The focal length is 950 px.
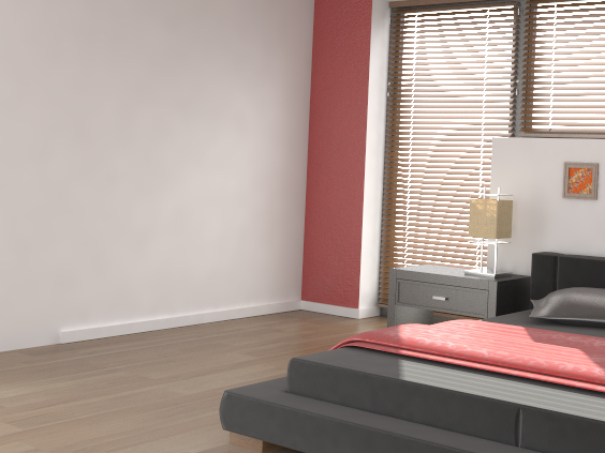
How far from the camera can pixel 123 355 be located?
4907mm

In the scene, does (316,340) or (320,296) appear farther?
(320,296)

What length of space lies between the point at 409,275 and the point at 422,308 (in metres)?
0.37

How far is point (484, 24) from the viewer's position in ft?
18.9

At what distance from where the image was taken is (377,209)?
6.32 m

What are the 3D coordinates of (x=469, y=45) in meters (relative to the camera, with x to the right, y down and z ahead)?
(1.04, -1.14, 5.85)

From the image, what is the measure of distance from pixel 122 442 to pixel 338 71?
3.50 meters

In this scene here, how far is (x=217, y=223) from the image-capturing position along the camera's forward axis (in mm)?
5930

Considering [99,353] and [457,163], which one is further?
[457,163]

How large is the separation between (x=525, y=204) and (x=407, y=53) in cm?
145

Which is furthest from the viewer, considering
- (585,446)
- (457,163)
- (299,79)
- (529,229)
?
(299,79)

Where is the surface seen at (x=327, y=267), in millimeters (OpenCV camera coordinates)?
(171, 271, 6418)

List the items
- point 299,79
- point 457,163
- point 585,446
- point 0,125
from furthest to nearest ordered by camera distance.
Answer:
1. point 299,79
2. point 457,163
3. point 0,125
4. point 585,446

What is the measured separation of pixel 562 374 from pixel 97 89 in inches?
122

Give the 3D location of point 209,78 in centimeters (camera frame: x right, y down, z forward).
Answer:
(-56, -90, 578)

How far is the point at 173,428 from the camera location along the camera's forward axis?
3.61 meters

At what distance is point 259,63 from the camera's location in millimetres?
6093

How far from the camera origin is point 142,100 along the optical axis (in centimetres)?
542

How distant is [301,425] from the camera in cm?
318

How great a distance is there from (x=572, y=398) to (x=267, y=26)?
3.85 meters

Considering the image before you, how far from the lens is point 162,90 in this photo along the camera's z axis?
5520mm

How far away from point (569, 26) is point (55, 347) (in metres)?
3.38

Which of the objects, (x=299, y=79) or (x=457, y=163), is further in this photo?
(x=299, y=79)
